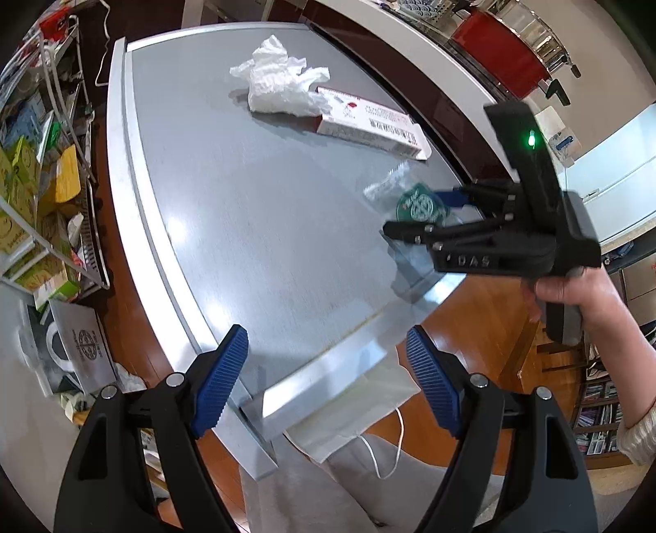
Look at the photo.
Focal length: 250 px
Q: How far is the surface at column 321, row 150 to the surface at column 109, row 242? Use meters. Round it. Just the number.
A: 0.94
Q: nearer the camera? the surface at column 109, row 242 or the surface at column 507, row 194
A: surface at column 507, row 194
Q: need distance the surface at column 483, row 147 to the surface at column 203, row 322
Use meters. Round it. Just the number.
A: 0.35
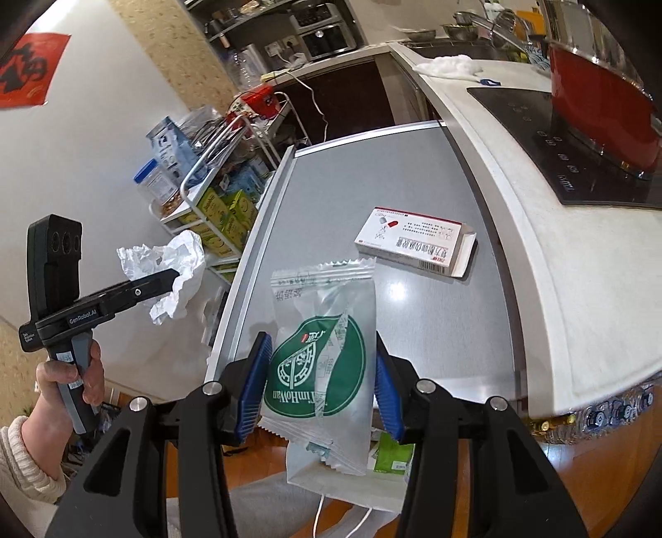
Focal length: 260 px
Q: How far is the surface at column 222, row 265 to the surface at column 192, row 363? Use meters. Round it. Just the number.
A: 0.37
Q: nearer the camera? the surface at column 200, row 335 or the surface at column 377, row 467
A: surface at column 377, row 467
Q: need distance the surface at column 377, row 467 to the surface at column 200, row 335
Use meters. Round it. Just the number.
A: 0.72
